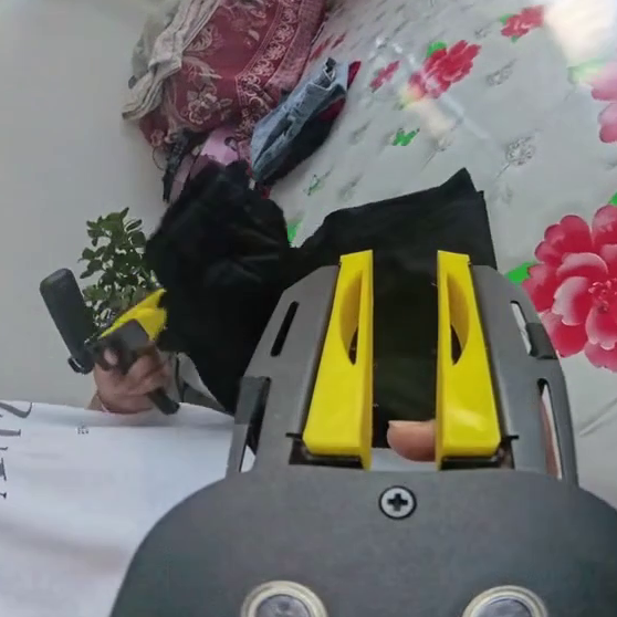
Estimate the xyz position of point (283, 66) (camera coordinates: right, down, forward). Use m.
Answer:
(-0.156, -0.956, 1.030)

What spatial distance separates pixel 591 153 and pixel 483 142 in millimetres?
125

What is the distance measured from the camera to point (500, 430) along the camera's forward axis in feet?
0.186

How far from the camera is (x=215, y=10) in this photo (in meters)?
0.901

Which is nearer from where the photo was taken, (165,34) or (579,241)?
(579,241)

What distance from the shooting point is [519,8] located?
9.22 inches

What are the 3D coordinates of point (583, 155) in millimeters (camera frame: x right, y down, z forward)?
(224, -125, 167)

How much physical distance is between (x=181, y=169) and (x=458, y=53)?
1.099 m

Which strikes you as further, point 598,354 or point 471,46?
point 471,46

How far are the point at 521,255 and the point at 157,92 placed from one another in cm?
138.4

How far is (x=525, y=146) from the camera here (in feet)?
0.716

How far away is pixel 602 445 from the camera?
0.131m

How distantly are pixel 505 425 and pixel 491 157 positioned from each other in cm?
30.2

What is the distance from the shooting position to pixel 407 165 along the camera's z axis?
36.6 centimetres

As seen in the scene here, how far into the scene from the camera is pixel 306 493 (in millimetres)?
52

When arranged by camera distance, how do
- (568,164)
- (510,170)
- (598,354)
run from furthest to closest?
(510,170), (568,164), (598,354)

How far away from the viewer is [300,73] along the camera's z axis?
1040 millimetres

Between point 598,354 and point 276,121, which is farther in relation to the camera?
point 276,121

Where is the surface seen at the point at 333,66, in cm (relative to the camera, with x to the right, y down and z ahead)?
(2.9, -57.3, 60.4)

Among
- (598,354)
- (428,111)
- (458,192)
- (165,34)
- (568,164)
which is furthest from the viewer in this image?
(165,34)

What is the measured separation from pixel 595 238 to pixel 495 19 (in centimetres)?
40.3

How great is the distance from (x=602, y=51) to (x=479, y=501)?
1.299 ft

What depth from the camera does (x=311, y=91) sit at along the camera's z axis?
54.9cm
